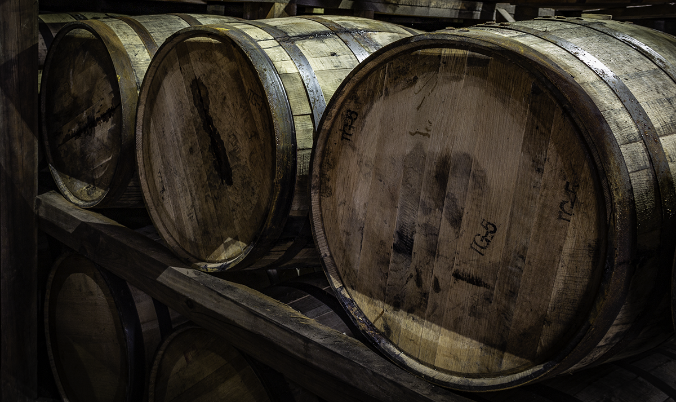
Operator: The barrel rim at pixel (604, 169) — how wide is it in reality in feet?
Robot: 1.8 ft.
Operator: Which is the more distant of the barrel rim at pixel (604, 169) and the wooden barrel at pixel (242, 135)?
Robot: The wooden barrel.
